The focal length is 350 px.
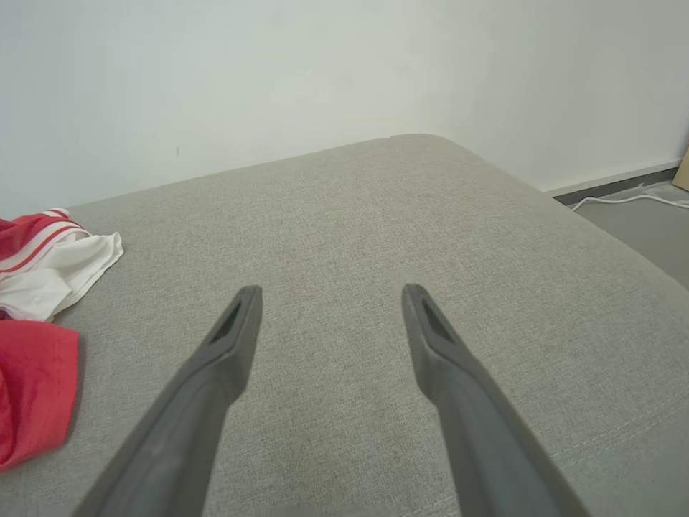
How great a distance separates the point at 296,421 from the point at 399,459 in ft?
0.208

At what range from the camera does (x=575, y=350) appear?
0.238m

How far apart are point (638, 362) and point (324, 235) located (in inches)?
10.06

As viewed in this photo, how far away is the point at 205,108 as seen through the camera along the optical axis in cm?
59.2

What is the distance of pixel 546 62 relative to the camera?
0.708 metres

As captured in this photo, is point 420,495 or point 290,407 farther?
point 290,407

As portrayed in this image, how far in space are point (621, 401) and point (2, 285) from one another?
0.435 m

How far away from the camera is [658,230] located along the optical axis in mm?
864

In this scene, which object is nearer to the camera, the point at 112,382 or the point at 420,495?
the point at 420,495

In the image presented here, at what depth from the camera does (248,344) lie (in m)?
0.091

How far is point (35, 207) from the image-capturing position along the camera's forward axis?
59.9 centimetres

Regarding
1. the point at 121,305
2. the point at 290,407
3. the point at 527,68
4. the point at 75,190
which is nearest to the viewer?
the point at 290,407

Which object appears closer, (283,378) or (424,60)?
(283,378)

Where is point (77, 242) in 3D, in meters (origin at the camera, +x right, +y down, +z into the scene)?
(-0.229, -0.014, 0.296)

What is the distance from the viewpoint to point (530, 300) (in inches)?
10.46

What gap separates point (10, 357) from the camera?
0.748 ft

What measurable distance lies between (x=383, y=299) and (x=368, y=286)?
17mm

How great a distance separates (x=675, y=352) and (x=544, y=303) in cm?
9.3

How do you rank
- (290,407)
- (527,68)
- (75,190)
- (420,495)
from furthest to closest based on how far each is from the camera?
(527,68), (75,190), (290,407), (420,495)

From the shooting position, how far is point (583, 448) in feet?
0.680

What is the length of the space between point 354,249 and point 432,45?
519mm

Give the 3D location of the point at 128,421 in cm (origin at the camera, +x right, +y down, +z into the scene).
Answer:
(-13.3, 10.0, 21.3)

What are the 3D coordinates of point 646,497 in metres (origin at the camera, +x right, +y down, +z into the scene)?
(0.195, 0.155, 0.217)
